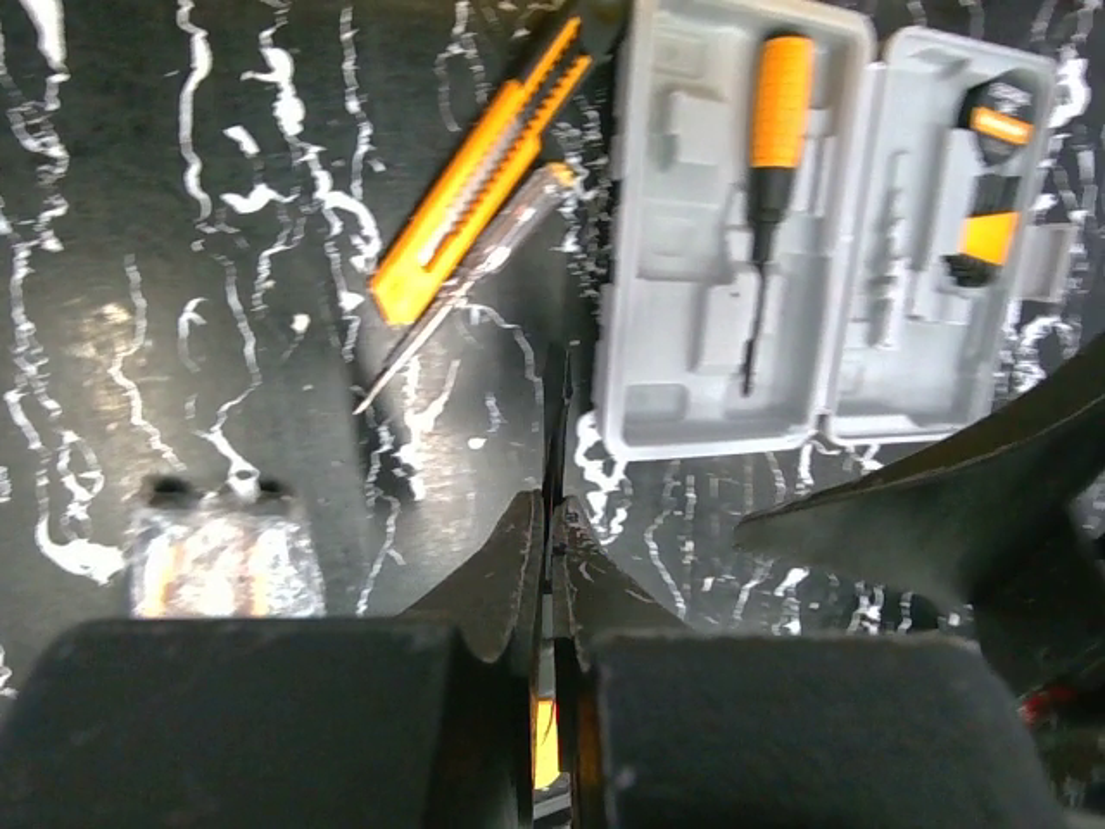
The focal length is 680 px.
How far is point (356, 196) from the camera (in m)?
0.26
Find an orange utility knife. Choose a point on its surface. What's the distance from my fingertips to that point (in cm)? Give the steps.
Where the fingertips would meet: pixel (546, 508), depth ≈ 14.9 cm
Orange utility knife: pixel (501, 147), depth ≈ 26.5 cm
Ahead = object depth − fingertip depth = 26.5 − 14.9 = 11.6 cm
Right of the fingertips ≈ -1.9 cm
Down from the fingertips ≈ -12.7 cm
Total distance = √(ahead² + right² + down²) = √(11.6² + (-1.9)² + (-12.7)²) = 17.3 cm
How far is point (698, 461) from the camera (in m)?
0.35
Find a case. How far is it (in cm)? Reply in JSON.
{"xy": [876, 346], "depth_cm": 36.1}
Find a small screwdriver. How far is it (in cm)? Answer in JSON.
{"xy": [784, 85], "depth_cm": 29.2}
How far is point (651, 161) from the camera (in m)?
0.29
